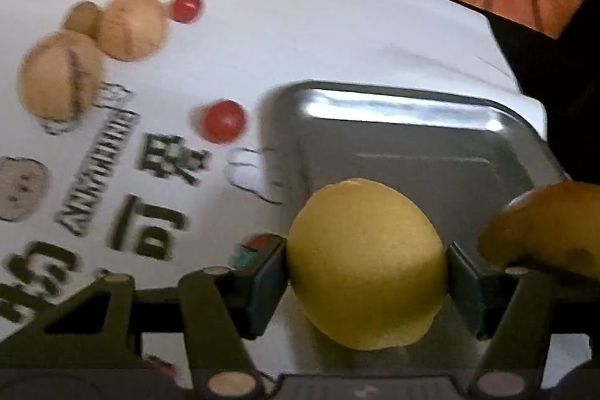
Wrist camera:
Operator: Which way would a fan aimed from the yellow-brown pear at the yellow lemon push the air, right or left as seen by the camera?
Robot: Left.
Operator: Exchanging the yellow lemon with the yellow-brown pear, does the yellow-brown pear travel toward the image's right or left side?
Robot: Left.
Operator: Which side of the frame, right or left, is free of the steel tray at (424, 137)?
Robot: Left.
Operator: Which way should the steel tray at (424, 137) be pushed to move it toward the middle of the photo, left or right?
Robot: Left.
